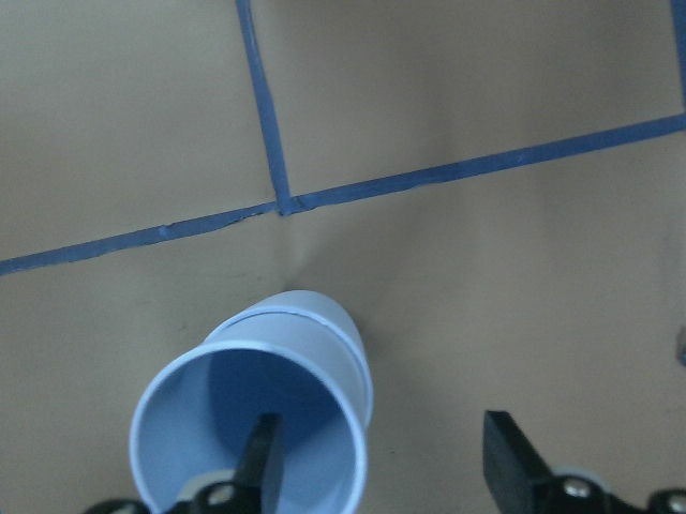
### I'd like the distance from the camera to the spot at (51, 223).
It's 31.2 centimeters away.

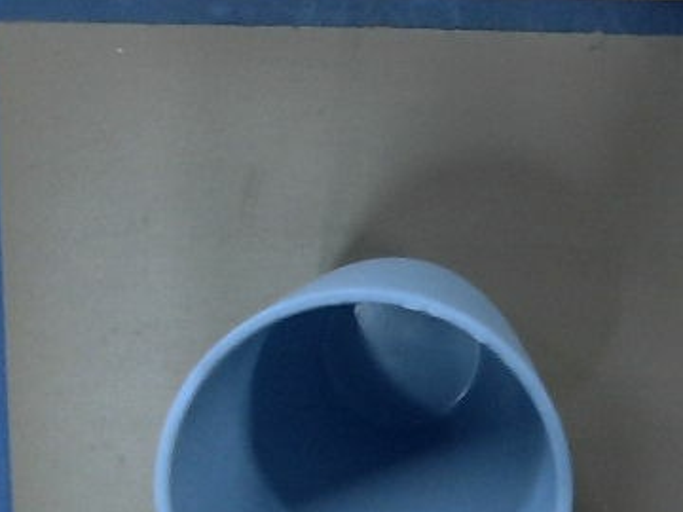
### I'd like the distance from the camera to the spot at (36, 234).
It's 27.8 centimeters away.

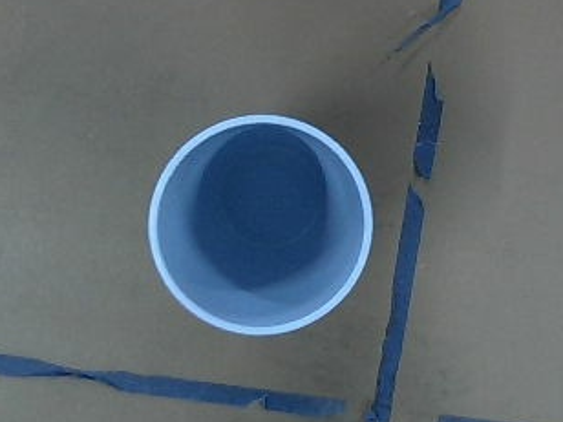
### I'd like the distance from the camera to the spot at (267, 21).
It's 39.2 centimeters away.

